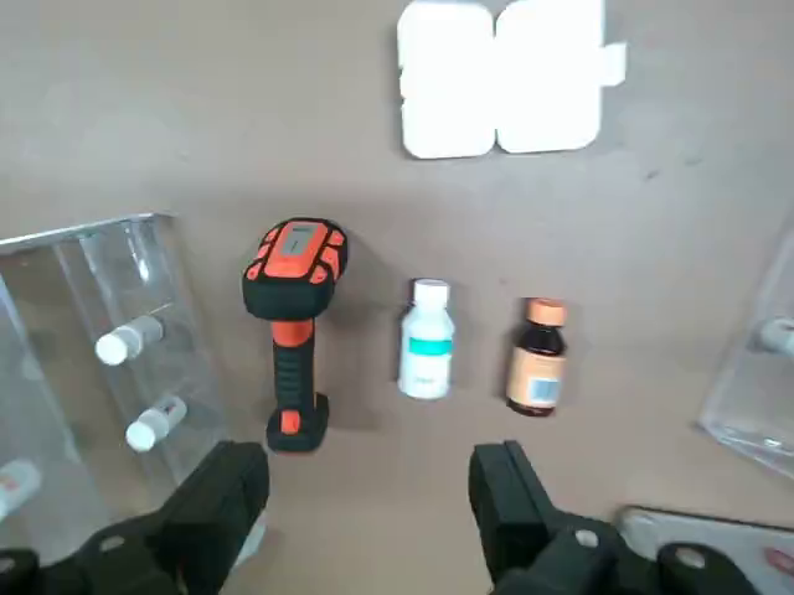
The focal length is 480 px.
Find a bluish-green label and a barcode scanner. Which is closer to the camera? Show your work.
Bluish-green label: pixel (417, 346), depth: about 41.0 cm
Barcode scanner: pixel (295, 269), depth: about 35.2 cm
Compare the depths: 35.2 < 41.0
Closer to the camera: barcode scanner
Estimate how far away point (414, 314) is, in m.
0.416
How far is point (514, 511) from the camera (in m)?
0.103
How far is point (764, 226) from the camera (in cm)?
40.5
